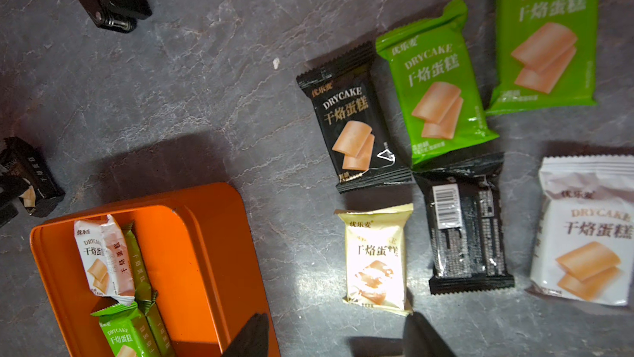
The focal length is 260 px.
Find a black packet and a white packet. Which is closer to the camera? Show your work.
Black packet: pixel (338, 86), depth: about 17.1 cm
White packet: pixel (599, 190), depth: about 14.6 cm
Compare the depths: 14.6 < 17.1
Closer to the camera: white packet
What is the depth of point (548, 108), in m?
0.155
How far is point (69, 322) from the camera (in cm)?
24.7
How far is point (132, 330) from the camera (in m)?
0.257
